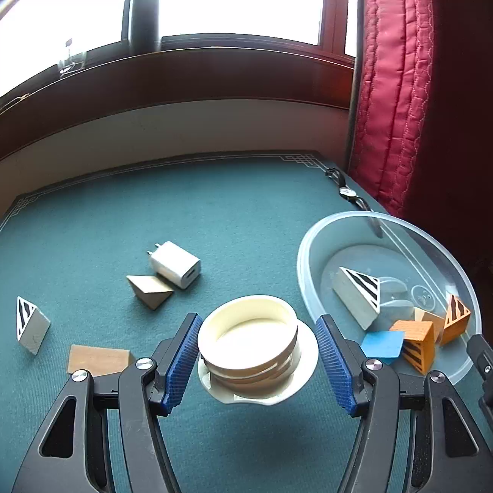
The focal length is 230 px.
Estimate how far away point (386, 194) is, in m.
0.364
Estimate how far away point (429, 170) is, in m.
0.285
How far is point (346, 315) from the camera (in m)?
0.205
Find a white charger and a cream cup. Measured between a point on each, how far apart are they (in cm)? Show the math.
White charger: pixel (170, 261), depth: about 20.8 cm
Cream cup: pixel (248, 339), depth: about 11.1 cm
Difference in the image plane: about 8.6 cm
Depth difference = 20.8 - 11.1 = 9.7 cm
Distance = sqrt(difference in the image plane^2 + depth difference^2) = sqrt(8.6^2 + 9.7^2) = 13.0 cm
